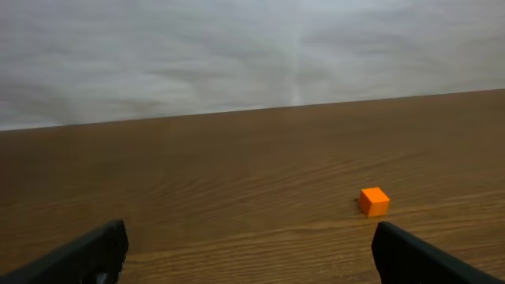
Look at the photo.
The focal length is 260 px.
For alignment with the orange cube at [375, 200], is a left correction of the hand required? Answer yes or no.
no
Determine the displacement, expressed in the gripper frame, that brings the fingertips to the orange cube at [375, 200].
6.0 in to the right, 5.4 in down, 7.8 in forward
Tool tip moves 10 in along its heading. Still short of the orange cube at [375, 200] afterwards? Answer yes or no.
no
